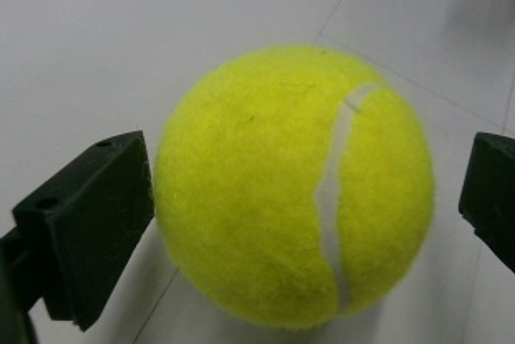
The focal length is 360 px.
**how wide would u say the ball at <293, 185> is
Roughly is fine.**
0.06 m

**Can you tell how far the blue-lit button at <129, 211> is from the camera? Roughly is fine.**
I can't tell, because I don't see any blue-lit button.

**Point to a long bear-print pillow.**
I don't see any long bear-print pillow in this image.

